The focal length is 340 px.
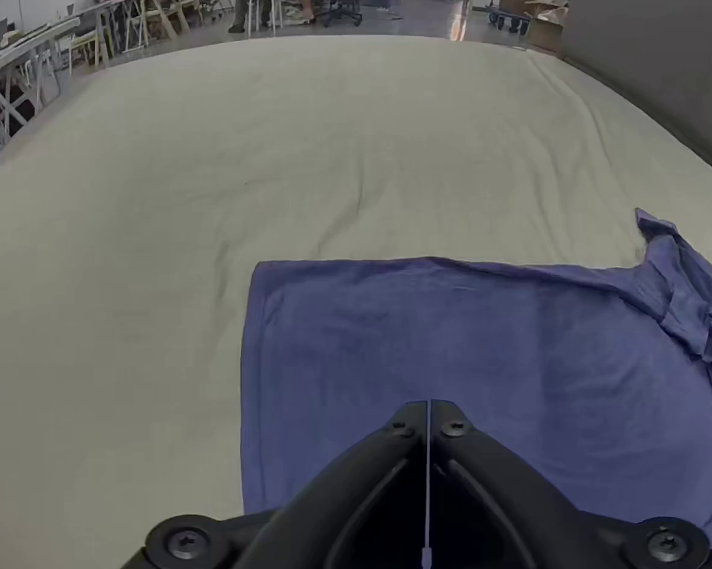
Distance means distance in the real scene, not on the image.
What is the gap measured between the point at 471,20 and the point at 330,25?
2787mm

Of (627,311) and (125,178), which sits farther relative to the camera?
(125,178)

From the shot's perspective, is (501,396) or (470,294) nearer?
(501,396)

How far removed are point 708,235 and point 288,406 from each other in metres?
0.67

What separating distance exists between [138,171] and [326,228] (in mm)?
349

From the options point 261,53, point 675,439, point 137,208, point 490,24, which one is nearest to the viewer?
point 675,439

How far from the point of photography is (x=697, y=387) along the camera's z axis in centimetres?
21.8

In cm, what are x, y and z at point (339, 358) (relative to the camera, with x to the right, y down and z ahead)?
(-1.5, 6.1, 28.2)

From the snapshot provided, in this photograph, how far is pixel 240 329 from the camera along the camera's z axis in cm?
30.0

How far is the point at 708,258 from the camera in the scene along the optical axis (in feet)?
1.10

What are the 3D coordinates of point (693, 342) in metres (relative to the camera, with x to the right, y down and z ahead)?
(0.354, 0.076, 0.244)

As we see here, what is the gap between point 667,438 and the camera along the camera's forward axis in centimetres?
19.8

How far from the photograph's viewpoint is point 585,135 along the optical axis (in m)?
0.56

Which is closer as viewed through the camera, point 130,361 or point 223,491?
point 223,491

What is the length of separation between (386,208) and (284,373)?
223 mm

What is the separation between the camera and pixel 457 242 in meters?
0.36

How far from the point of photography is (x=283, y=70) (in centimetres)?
74.0

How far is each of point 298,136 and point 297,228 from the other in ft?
0.70

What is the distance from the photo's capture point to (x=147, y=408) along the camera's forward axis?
253 mm

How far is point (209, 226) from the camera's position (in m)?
0.38

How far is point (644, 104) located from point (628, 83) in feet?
0.35

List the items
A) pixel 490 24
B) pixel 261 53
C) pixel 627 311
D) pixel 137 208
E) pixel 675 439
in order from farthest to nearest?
pixel 490 24 > pixel 261 53 > pixel 137 208 > pixel 627 311 > pixel 675 439

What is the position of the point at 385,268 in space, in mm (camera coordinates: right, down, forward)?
(29, -16, 337)
